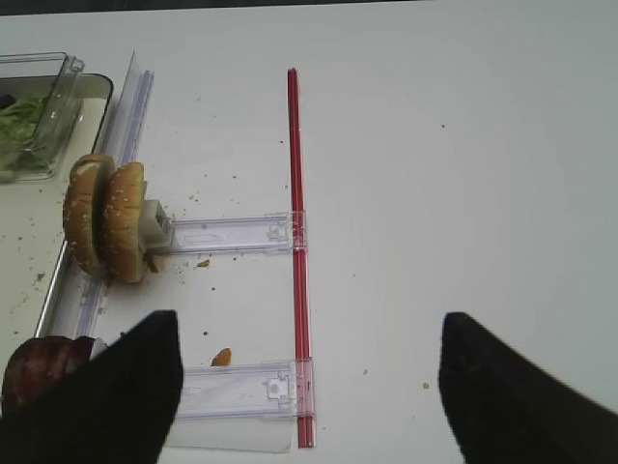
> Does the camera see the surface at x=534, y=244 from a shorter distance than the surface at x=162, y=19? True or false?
true
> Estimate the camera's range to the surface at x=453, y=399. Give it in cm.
11
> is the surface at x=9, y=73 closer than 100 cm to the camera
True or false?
true
